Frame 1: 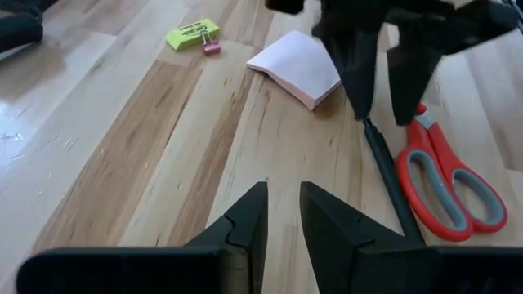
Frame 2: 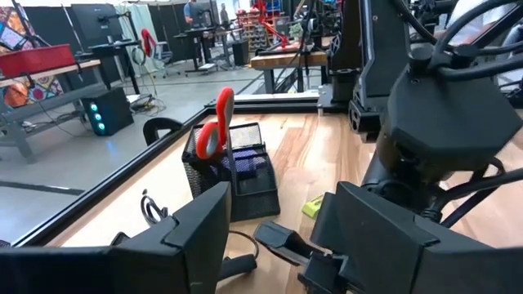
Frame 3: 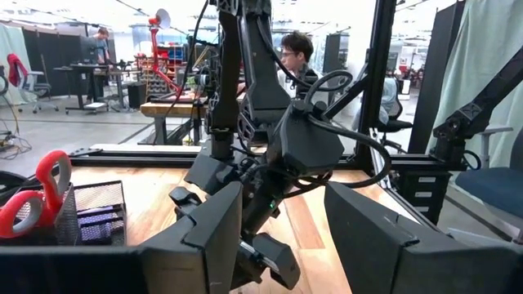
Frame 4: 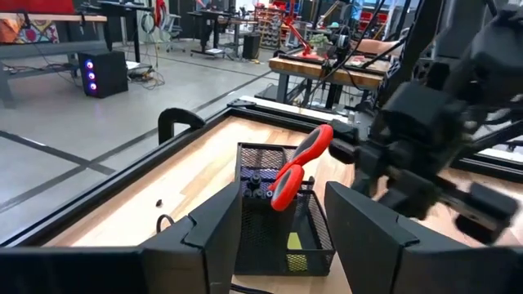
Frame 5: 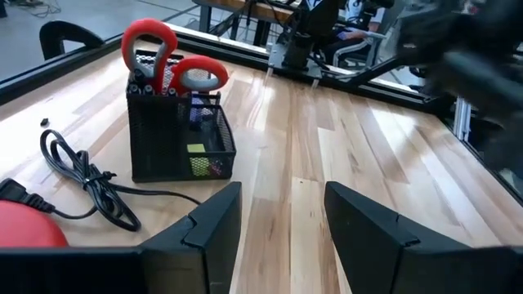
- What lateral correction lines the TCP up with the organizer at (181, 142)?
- The lateral move that lines the hand up with the organizer at (181, 142) is 0.090 m left.
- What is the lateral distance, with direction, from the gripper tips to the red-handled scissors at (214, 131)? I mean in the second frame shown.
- The lateral offset of the red-handled scissors at (214, 131) from the gripper fingertips is 0.060 m left.
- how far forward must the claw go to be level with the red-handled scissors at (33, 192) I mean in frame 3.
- Looking down the gripper's axis, the fingertips are behind the red-handled scissors at (33, 192) by 0.101 m.
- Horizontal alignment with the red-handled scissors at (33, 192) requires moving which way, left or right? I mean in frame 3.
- The lateral correction needed for the red-handled scissors at (33, 192) is to the left.
